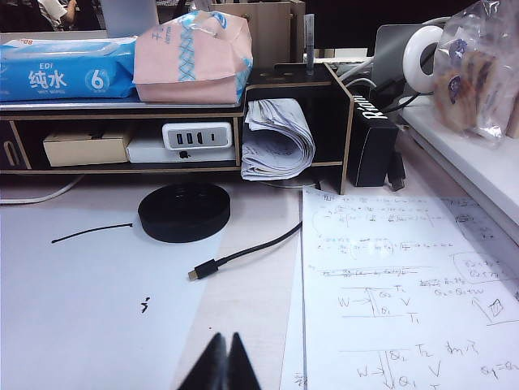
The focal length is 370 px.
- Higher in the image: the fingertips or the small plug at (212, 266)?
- The small plug at (212, 266) is higher in the image.
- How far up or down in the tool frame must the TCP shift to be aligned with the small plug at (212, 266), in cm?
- Go 15 centimetres down.
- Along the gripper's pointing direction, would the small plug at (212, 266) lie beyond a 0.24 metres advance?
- Nope
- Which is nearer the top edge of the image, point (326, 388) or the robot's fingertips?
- The robot's fingertips are nearer the top of the image than point (326, 388).
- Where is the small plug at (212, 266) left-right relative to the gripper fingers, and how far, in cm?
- It's 4 centimetres to the left.
